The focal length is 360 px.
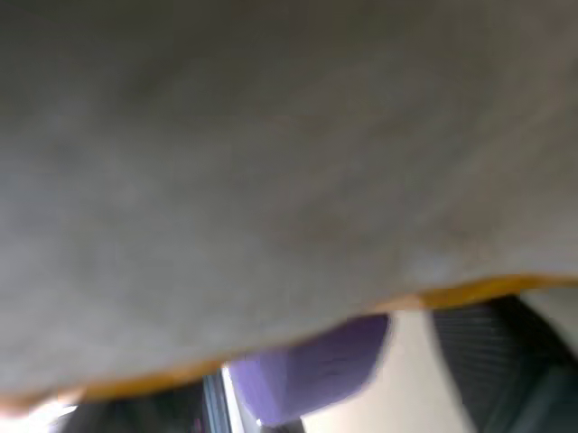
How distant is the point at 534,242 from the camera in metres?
0.064

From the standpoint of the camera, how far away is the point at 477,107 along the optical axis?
0.048 m

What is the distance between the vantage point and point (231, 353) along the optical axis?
62 mm

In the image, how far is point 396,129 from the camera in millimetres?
48

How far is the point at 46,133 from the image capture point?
0.125ft

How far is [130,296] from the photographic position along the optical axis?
0.161 ft

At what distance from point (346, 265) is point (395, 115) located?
0.079 ft

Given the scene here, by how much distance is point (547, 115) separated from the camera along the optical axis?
0.051 metres

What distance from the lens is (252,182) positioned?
0.151 ft

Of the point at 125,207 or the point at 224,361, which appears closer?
the point at 125,207

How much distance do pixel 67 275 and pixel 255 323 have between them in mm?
28

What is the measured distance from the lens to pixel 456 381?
0.245 feet

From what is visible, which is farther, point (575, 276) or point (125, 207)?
point (575, 276)

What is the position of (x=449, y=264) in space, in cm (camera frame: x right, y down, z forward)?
(2.8, 0.8, 6.3)

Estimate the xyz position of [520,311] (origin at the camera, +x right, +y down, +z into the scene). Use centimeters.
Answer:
(4.5, 1.8, 6.9)

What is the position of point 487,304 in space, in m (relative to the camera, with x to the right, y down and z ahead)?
(0.039, 0.017, 0.070)

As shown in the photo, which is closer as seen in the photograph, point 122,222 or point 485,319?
point 122,222

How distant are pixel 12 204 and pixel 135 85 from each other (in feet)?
0.064

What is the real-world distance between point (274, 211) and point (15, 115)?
31 mm

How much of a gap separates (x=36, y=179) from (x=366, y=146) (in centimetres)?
4.0
